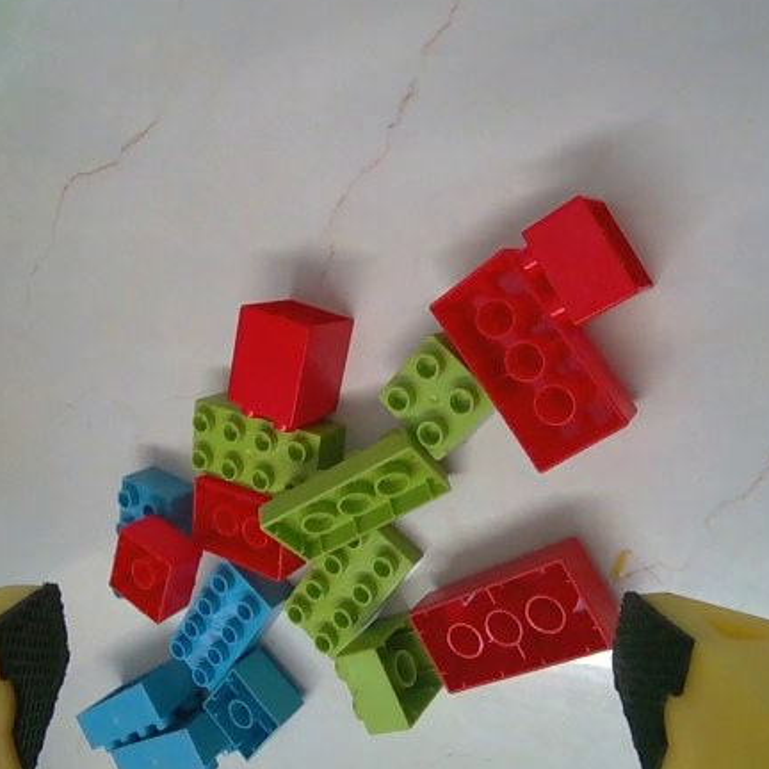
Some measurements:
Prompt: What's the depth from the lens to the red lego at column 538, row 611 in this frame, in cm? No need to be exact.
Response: 23

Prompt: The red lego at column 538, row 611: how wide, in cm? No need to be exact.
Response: 3

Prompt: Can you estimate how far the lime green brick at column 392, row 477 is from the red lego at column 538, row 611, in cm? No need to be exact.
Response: 7

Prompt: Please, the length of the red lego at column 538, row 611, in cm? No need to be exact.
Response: 7

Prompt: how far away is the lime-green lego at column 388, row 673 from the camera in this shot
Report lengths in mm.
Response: 256

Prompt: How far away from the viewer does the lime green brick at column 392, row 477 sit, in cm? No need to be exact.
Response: 26

